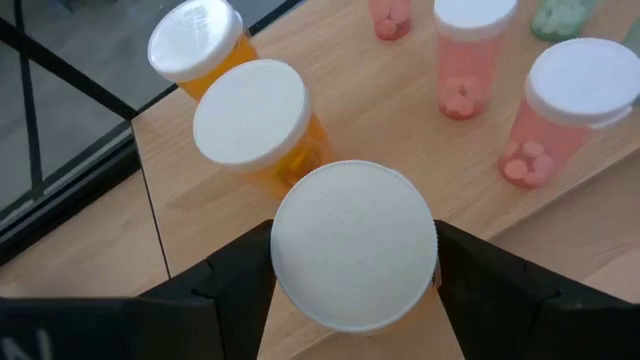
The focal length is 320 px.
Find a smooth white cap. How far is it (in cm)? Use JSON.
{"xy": [252, 118], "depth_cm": 11.2}
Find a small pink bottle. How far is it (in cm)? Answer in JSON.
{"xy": [583, 80], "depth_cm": 8.9}
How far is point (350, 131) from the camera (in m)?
0.179
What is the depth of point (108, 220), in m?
0.269
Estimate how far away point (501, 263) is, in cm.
7.2
